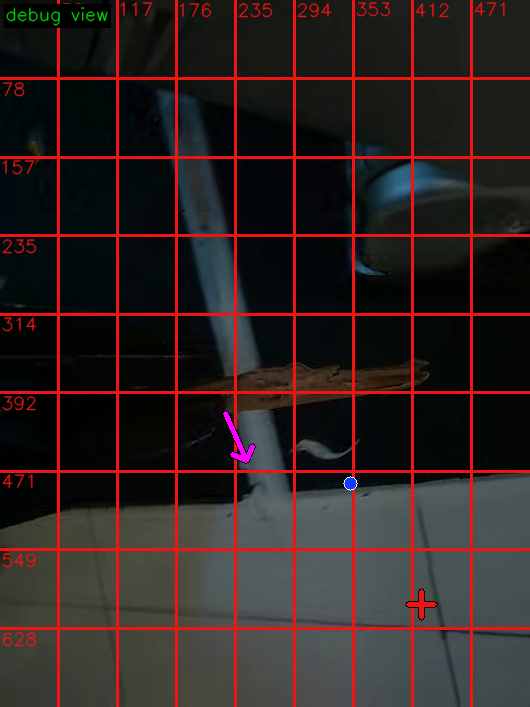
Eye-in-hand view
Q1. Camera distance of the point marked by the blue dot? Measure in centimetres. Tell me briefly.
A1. Maybe 50.9 centimeters.

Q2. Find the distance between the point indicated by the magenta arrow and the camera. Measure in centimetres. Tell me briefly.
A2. Looks like 54.0 centimeters.

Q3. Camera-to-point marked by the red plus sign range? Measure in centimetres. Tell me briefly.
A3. 50.8 centimeters from the camera.

